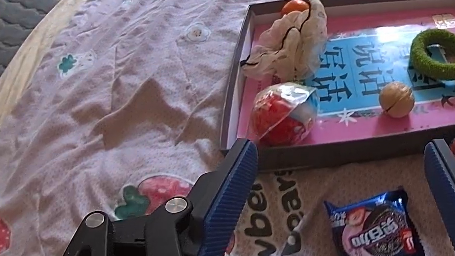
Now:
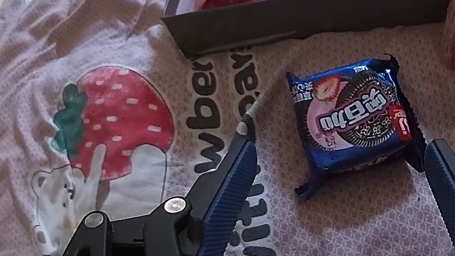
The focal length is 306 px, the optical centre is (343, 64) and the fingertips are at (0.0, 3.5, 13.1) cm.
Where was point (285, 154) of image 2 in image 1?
out of view
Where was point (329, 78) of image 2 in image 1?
[357, 209]
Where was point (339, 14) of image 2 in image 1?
[363, 152]
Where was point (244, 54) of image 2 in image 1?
[288, 180]
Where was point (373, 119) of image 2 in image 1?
[388, 239]
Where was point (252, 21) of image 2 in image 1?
[293, 154]
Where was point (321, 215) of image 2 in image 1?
out of view
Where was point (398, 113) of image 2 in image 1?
[406, 234]
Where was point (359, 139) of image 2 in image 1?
[378, 252]
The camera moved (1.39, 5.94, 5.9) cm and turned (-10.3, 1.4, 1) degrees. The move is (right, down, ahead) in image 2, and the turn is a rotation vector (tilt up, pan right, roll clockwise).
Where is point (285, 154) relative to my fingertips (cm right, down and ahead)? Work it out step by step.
Same point in image 1: out of view, so can't triangulate
Depth by eye ≈ 15.7 cm
Right of the camera ≈ -3.1 cm
Down from the camera ≈ 4.9 cm
From the fingertips = (right, down, depth) − fingertips = (-3.1, 4.9, 15.7) − (0.0, 3.5, 13.1) = (-3.1, 1.4, 2.6) cm
Between the fingers? no
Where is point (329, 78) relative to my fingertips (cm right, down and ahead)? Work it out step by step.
Same point in image 1: (357, 209)
Lens distortion: too large to triangulate
Depth by eye ≈ 15.9 cm
Right of the camera = (x − centre x) × depth / focal length = (329 − 343) × 15.9 / 306 = -0.7 cm
Down from the camera = (y − centre y) × depth / focal length = (78 − 64) × 15.9 / 306 = 0.7 cm
From the fingertips = (right, down, depth) − fingertips = (-0.7, 0.7, 15.9) − (0.0, 3.5, 13.1) = (-0.7, -2.8, 2.8) cm
Between the fingers? no
